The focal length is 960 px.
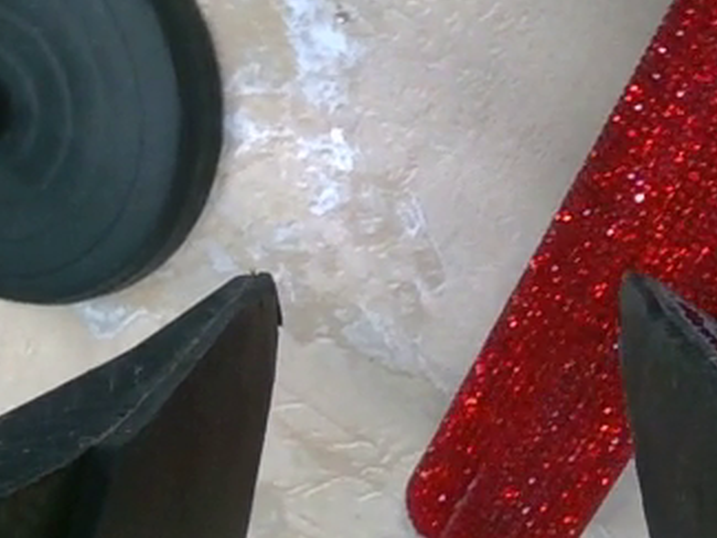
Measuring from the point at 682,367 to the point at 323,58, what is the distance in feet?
0.472

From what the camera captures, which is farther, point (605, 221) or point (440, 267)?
point (440, 267)

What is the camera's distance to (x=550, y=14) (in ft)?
0.674

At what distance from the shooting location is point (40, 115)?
244 mm

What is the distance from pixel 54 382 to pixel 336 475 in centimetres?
8.8

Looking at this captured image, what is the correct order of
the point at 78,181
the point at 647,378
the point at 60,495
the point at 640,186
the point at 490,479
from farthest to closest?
the point at 78,181 → the point at 490,479 → the point at 640,186 → the point at 647,378 → the point at 60,495

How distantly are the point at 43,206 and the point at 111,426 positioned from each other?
0.174 meters

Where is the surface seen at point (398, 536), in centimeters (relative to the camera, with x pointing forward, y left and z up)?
(25.5, -1.1, -6.9)

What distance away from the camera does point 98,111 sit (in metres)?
0.238

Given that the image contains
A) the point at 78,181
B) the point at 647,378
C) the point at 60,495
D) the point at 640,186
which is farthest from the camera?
the point at 78,181

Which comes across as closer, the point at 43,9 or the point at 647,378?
the point at 647,378

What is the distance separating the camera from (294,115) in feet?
0.773

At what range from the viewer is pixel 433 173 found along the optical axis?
22.6 cm

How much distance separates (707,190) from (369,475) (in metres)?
0.125

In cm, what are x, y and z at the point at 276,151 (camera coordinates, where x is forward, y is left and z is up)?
(24.0, 2.0, 3.0)

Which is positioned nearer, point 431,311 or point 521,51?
point 521,51

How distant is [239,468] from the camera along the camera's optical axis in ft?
0.427

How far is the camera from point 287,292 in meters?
0.249

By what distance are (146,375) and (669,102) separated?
10.8 cm

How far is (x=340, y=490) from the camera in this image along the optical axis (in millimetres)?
258

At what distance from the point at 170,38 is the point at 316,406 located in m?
0.100

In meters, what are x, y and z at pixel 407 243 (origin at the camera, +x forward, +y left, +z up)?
(0.233, -0.012, 0.006)

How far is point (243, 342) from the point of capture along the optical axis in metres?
0.132
